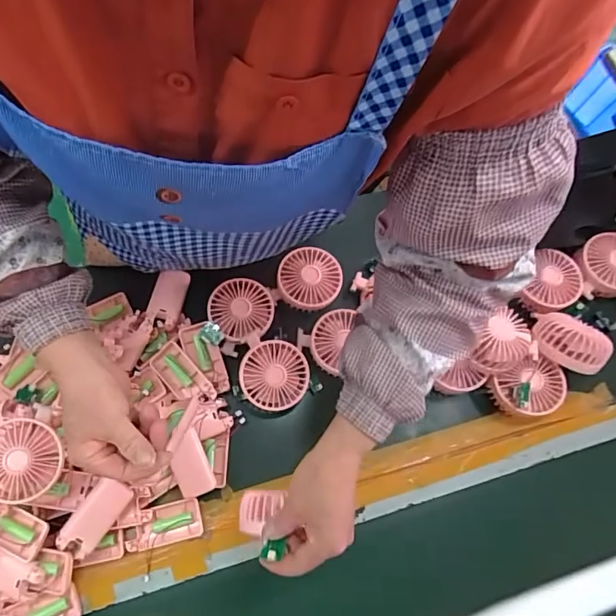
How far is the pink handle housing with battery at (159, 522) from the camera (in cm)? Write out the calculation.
Edge pixels: (124, 536), (202, 516)
Physical span ≈ 9.8 cm
Span in the image = √((202 - 124)² + (536 - 516)²) = 81 px
Focal length ≈ 450 px
Distance = focal length × physical span / span in the image = 450 × 9.8 / 81 = 54.4 cm
